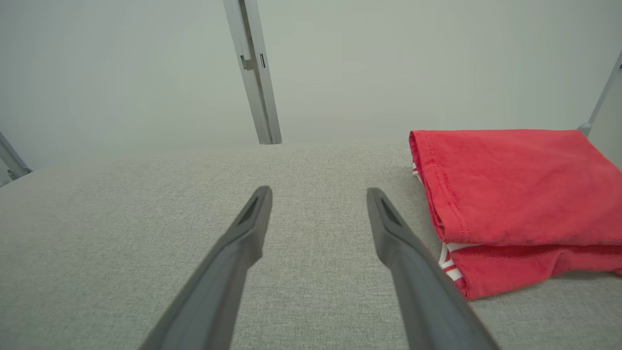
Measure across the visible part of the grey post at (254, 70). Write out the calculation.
Physical size ≈ 8.3 cm
Edges: (241, 73), (270, 68)
Size in pixels = √((270 - 241)² + (73 - 68)²) = 29 px
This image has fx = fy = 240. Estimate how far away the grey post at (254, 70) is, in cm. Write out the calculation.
Distance from the camera = focal length × physical size / size in pixels = 240 × 8.3 / 29 = 68.7 cm
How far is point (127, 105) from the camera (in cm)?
74.4
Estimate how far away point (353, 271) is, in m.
0.210
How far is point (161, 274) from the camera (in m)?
0.226
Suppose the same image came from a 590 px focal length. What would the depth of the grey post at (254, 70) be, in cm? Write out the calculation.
Distance from the camera = focal length × physical size / size in pixels = 590 × 8.3 / 29 = 168.9 cm
